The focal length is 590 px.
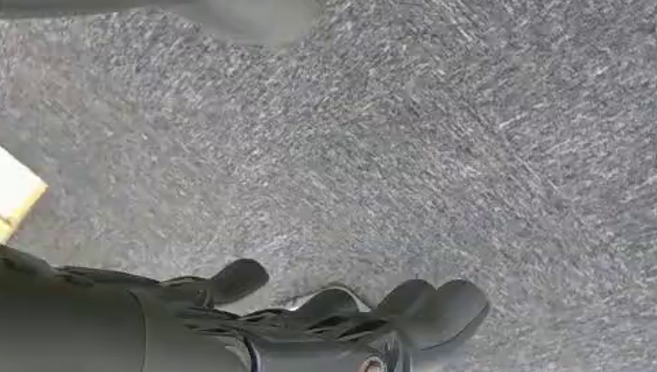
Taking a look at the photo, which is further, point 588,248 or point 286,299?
point 286,299

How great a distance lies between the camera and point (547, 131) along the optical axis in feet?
2.526

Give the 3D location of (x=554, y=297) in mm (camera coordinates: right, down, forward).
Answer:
(375, 187, 982)

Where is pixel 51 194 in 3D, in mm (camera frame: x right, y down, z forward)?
(-661, 20, 1394)

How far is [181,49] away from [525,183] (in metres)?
0.555

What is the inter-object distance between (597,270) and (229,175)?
2.104 feet

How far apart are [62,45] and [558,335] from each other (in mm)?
1007

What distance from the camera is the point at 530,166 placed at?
0.818 m

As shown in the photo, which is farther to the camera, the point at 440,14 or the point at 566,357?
the point at 566,357

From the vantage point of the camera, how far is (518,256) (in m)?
0.947

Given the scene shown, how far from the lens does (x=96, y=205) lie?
134.5 centimetres

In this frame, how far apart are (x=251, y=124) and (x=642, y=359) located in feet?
2.541

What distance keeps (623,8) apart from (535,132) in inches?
7.64

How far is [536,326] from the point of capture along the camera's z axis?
1050mm

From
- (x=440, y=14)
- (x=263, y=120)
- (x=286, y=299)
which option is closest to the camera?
(x=440, y=14)

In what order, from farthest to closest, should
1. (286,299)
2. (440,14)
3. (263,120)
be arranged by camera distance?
(286,299), (263,120), (440,14)

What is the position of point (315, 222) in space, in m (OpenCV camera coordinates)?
(-0.024, 0.068, 1.091)

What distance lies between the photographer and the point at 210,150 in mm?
1060

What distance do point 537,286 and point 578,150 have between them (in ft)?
0.983

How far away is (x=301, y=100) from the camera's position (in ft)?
2.935

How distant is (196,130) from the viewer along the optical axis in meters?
1.033

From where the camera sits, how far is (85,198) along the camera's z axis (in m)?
1.344

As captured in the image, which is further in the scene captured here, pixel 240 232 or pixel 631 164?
pixel 240 232
